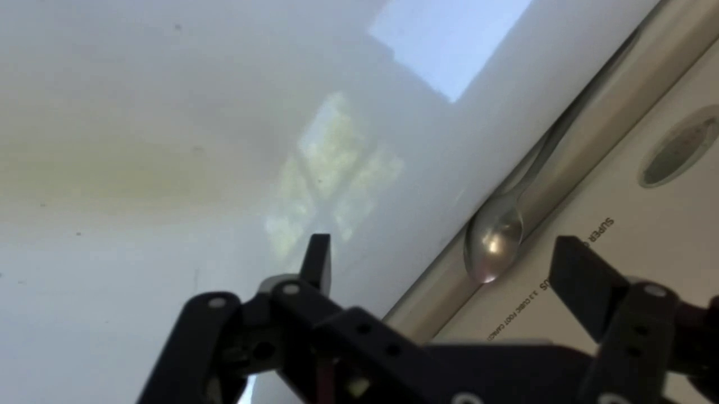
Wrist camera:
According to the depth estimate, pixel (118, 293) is 19.0 cm from the camera.
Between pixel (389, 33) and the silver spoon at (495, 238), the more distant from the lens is the silver spoon at (495, 238).
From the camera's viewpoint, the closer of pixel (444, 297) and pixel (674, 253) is pixel (674, 253).
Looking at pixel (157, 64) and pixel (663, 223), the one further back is pixel (663, 223).
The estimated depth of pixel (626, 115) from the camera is 22.2 cm.
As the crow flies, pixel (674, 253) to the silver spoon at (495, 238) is 8.5 cm.
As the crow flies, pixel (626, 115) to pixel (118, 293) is 27.1 cm.
